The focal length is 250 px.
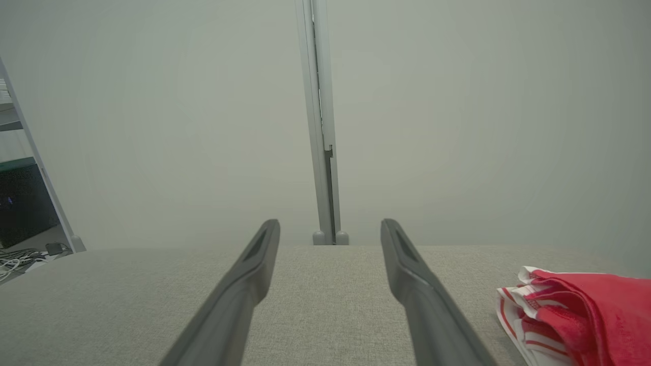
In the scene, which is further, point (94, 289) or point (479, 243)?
point (479, 243)

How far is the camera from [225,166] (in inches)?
29.76

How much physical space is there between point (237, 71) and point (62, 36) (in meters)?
0.551

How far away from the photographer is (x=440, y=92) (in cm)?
60.3

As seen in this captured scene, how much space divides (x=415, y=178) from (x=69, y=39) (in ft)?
3.507

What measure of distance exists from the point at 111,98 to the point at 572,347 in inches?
42.09

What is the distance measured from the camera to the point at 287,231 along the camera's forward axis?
2.628 feet

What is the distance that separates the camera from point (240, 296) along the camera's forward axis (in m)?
0.071

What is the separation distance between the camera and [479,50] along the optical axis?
561 millimetres

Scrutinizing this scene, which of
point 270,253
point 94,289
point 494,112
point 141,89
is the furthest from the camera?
point 141,89

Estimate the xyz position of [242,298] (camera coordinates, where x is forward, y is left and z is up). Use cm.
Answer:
(7.0, 2.3, -2.6)

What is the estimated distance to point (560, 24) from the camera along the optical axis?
516 mm

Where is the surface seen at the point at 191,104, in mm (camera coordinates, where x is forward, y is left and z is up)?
(704, 376, 282)

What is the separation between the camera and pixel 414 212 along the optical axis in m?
0.717

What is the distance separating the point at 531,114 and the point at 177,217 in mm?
1059

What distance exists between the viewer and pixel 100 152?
2.609ft

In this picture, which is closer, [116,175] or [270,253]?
[270,253]

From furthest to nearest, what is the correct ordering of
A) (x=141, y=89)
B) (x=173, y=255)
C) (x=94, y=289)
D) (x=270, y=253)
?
(x=141, y=89)
(x=173, y=255)
(x=94, y=289)
(x=270, y=253)

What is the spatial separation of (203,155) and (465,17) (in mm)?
759

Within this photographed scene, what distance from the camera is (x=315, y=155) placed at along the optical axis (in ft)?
2.320

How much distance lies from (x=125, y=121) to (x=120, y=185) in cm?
22.1

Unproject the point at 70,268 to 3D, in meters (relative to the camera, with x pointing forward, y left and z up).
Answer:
(0.464, 0.487, -0.123)

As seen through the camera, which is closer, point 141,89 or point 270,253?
point 270,253
